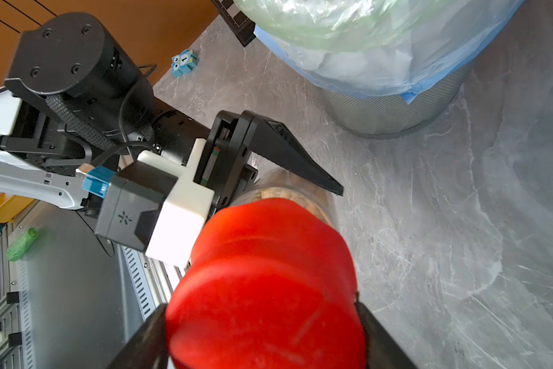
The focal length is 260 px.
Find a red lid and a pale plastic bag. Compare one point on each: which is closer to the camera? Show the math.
Red lid: pixel (265, 334), depth ≈ 7.4 cm
Pale plastic bag: pixel (375, 16), depth ≈ 16.9 cm
Depths: 7.4 < 16.9
Closer to the camera: red lid
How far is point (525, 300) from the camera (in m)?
0.299
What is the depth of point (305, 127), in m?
0.480
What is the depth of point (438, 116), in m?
0.391
